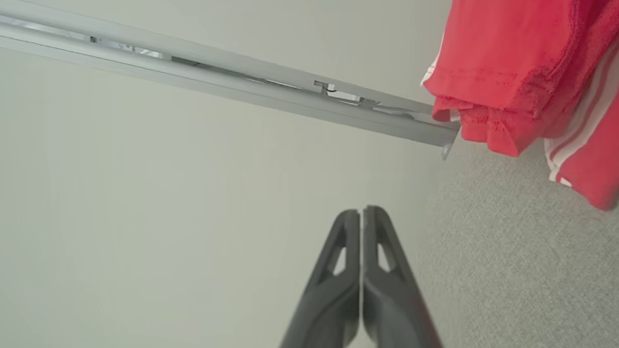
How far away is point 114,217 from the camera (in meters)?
0.856

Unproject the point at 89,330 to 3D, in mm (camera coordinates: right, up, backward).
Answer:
(-509, -366, -998)

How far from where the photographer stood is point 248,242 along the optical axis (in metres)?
0.855

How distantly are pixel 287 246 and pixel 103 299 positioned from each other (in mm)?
441

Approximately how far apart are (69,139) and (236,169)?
30.2cm

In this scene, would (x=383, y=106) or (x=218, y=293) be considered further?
(x=218, y=293)

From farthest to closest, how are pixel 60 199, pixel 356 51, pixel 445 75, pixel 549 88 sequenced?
pixel 60 199
pixel 356 51
pixel 445 75
pixel 549 88

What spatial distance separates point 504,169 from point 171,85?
2.003ft

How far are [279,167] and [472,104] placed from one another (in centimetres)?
56.6

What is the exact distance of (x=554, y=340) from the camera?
0.195 metres

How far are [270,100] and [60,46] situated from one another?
34.9 cm

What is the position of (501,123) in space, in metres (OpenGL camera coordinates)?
(0.104, 0.028, -0.213)

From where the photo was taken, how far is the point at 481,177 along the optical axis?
309 mm

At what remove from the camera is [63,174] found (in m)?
0.823

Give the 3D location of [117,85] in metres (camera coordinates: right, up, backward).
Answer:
(-0.326, 0.151, -0.743)

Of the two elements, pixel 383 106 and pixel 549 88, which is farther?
pixel 383 106

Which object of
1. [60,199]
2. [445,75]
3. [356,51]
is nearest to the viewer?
[445,75]

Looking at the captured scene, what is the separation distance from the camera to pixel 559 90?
7.53 inches

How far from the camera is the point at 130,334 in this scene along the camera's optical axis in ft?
3.255

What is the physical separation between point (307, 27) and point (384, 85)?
0.157 metres

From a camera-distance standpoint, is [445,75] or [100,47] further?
[100,47]

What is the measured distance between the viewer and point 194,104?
0.745 metres

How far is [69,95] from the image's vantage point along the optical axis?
755mm
